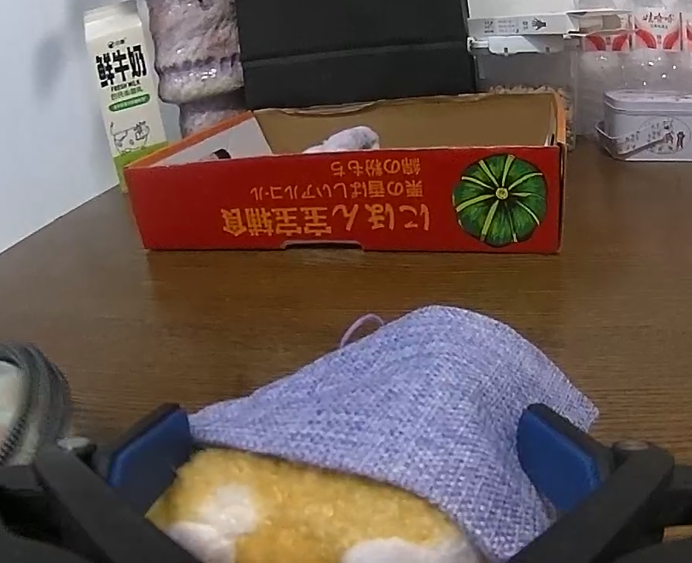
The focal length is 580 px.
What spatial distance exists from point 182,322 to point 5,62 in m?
0.83

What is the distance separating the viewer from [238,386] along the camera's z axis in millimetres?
272

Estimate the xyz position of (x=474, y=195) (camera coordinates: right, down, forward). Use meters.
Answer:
(0.080, -0.053, 0.349)

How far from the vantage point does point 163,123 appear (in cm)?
71.2

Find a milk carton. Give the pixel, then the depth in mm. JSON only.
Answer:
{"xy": [123, 89], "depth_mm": 628}

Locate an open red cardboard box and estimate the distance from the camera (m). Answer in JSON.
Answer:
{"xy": [355, 207], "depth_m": 0.380}

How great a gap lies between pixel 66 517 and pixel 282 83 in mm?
606

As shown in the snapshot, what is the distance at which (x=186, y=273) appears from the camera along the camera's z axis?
407mm

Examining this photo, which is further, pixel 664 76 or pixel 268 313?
pixel 664 76

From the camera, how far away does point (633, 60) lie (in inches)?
21.72

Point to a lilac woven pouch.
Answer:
(401, 385)

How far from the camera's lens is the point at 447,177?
349 millimetres

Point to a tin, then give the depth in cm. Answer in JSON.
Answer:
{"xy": [651, 125], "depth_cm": 50.2}

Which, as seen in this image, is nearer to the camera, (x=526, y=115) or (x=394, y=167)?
(x=394, y=167)

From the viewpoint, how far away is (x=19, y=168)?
3.071 feet

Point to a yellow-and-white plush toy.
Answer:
[290, 517]

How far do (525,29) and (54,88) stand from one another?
745 millimetres

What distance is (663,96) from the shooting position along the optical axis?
50.7 centimetres

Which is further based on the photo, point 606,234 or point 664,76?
point 664,76

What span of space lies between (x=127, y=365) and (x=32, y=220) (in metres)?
0.85

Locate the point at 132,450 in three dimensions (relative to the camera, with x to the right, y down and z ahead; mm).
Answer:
(-43, 34, 106)

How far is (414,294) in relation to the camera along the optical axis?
330 mm
